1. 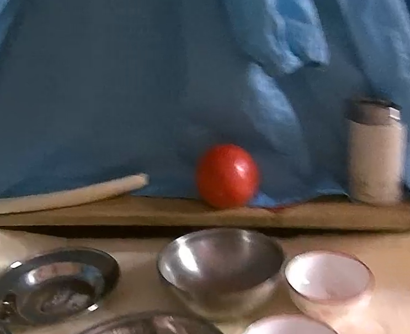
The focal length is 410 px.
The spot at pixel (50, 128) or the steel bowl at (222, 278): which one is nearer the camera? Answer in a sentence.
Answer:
From the camera's viewpoint, the closer of the spot at pixel (50, 128) and the steel bowl at (222, 278) is the steel bowl at (222, 278).
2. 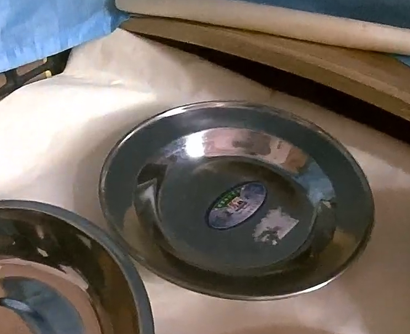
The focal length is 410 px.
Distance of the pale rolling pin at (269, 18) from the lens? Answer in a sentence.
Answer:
The z-distance from the camera to the pale rolling pin at (269, 18) is 28 centimeters.
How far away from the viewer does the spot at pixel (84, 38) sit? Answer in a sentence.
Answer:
The depth of the spot at pixel (84, 38) is 32 centimeters.
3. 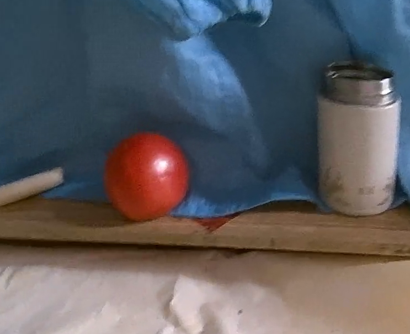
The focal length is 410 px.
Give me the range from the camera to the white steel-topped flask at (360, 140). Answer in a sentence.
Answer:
Along the camera's viewing axis, the white steel-topped flask at (360, 140) is 28 centimeters out.
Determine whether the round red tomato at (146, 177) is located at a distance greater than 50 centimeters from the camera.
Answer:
No
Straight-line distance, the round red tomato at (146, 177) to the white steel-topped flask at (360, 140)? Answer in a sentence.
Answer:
Taking depth into account, the round red tomato at (146, 177) and the white steel-topped flask at (360, 140) are 16 centimeters apart.
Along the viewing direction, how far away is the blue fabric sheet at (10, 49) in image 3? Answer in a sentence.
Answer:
The z-distance from the camera to the blue fabric sheet at (10, 49) in image 3 is 35 centimeters.
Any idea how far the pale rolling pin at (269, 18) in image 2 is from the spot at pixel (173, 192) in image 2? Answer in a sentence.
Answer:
The pale rolling pin at (269, 18) in image 2 and the spot at pixel (173, 192) in image 2 sit about 14 centimeters from each other.
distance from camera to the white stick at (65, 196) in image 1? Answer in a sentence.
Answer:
Seen from the camera, the white stick at (65, 196) in image 1 lies at a depth of 50 centimeters.
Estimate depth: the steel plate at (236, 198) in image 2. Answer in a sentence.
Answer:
The steel plate at (236, 198) in image 2 lies at roughly 25 centimeters from the camera.
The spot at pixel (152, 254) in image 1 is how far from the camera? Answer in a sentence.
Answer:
Seen from the camera, the spot at pixel (152, 254) in image 1 lies at a depth of 48 centimeters.
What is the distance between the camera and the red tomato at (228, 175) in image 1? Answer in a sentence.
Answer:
Looking through the camera, the red tomato at (228, 175) in image 1 is about 44 centimeters away.
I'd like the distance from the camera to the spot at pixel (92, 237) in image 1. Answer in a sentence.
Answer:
The spot at pixel (92, 237) in image 1 has a depth from the camera of 53 centimeters.
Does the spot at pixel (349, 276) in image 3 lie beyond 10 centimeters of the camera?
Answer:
Yes
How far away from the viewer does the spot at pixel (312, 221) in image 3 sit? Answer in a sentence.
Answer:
Judging by eye, the spot at pixel (312, 221) in image 3 is 31 centimeters from the camera.
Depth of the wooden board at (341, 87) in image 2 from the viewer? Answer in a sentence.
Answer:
Looking through the camera, the wooden board at (341, 87) in image 2 is about 26 centimeters away.
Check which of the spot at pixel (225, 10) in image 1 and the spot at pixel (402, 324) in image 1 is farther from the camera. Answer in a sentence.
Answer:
For the spot at pixel (225, 10) in image 1 versus the spot at pixel (402, 324) in image 1, the deeper object is the spot at pixel (225, 10) in image 1.
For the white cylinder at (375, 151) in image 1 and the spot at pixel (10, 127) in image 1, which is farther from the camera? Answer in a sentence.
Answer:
Of the white cylinder at (375, 151) in image 1 and the spot at pixel (10, 127) in image 1, the one sitting further away is the spot at pixel (10, 127) in image 1.
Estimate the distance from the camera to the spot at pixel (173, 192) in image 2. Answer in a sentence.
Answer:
From the lens, the spot at pixel (173, 192) in image 2 is about 25 centimeters away.
